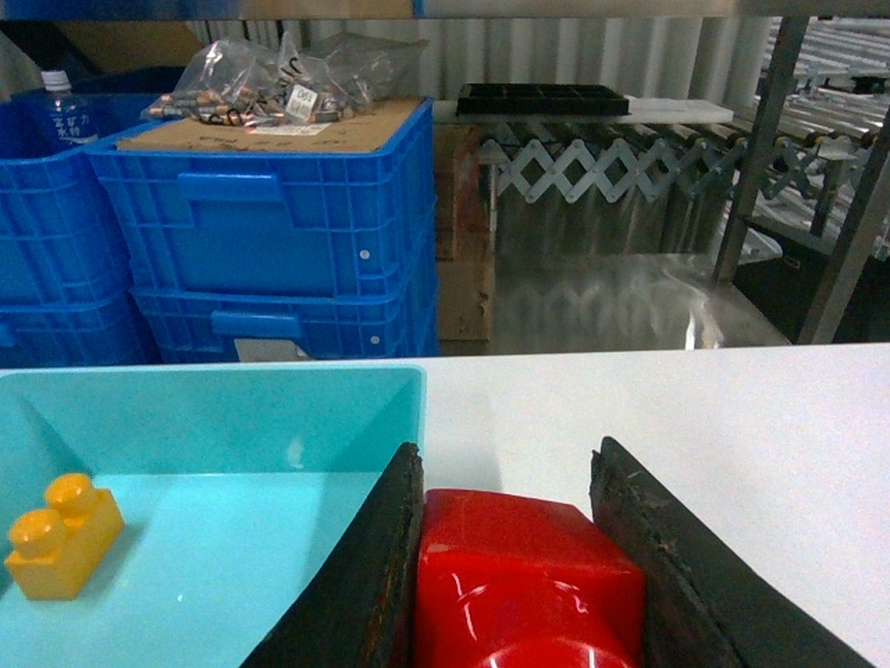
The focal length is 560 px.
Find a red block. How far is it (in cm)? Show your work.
Pixel: (523, 586)
Edges: (416, 578), (644, 578)
Size in the image = 644 - 416 = 228 px
True size ≈ 3.2 cm
Depth = focal length × true size / size in the image = 560 × 3.2 / 228 = 7.9 cm
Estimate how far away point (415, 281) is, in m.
0.79
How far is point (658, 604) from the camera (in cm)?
7.7
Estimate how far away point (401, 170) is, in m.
0.65
